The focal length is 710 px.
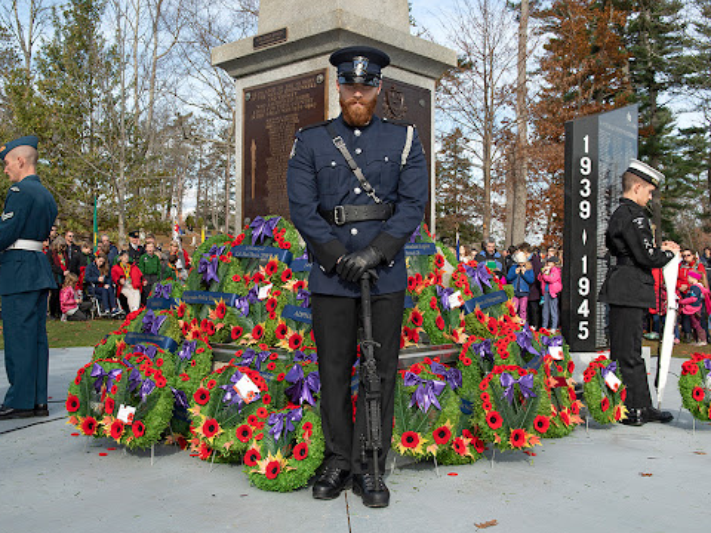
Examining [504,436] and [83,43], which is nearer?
[504,436]

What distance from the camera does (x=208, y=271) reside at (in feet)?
17.0

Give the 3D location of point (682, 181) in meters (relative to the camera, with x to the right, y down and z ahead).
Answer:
(17.56, -4.58, 38.50)

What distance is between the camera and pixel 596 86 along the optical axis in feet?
95.8

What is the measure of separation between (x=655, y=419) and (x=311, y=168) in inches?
145

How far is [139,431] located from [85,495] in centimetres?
60

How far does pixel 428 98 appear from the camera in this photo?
5.84 metres

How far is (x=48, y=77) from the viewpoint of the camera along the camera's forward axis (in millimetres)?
31047

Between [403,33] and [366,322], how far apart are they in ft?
9.38

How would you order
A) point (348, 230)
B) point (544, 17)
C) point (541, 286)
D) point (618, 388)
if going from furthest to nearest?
1. point (544, 17)
2. point (541, 286)
3. point (618, 388)
4. point (348, 230)

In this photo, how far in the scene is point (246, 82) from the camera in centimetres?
571

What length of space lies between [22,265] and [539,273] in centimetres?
1222

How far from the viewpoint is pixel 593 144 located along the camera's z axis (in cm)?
656

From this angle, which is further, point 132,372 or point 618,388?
point 618,388

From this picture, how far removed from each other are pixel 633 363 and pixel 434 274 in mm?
1806

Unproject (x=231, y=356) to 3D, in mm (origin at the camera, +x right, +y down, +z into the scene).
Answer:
(-833, 603, 4719)

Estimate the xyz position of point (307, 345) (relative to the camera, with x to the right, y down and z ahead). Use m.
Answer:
(-0.30, 0.49, 4.37)

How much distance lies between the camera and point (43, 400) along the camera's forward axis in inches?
219

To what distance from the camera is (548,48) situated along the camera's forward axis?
2846cm

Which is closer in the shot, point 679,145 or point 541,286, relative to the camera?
point 541,286

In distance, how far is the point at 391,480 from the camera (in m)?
3.86

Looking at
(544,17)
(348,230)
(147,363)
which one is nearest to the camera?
(348,230)

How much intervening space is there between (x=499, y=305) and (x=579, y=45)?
26.0 m
